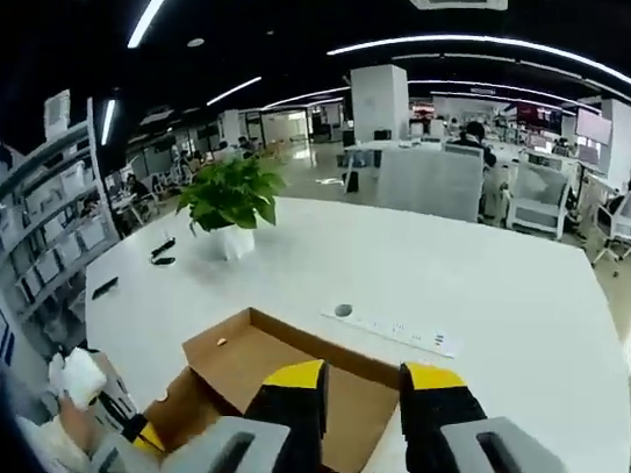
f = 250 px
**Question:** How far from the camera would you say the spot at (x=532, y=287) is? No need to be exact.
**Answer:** Around 428mm.

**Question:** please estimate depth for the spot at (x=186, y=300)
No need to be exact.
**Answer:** Maybe 624mm.

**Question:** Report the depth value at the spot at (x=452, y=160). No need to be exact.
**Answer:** It's about 827mm away.

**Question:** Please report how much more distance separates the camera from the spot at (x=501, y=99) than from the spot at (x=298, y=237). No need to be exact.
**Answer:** by 2888mm

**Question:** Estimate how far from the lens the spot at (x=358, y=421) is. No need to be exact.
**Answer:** Looks like 241mm.

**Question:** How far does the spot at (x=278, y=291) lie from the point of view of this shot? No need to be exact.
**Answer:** Its depth is about 609mm.

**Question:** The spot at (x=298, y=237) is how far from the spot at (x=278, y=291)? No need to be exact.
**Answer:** Estimated: 290mm.

